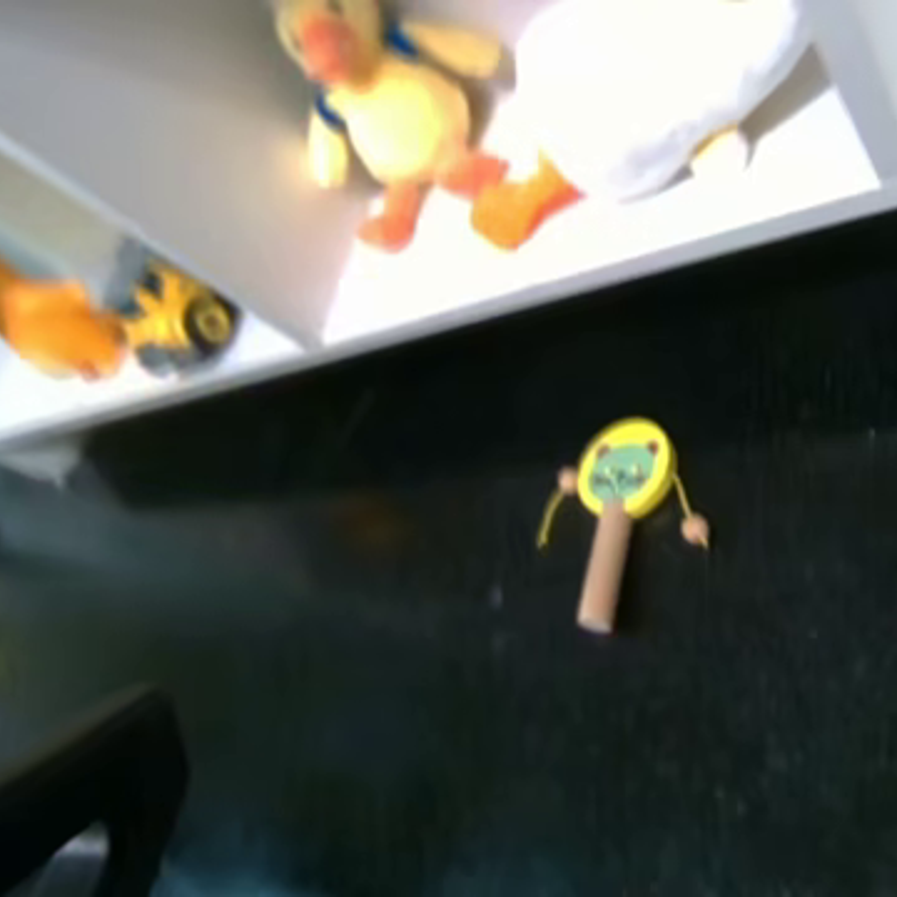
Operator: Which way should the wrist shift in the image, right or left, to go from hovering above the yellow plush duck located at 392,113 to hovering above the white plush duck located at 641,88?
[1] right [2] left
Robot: 1
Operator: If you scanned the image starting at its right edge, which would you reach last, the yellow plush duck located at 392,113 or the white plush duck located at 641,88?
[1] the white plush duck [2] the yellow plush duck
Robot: 2
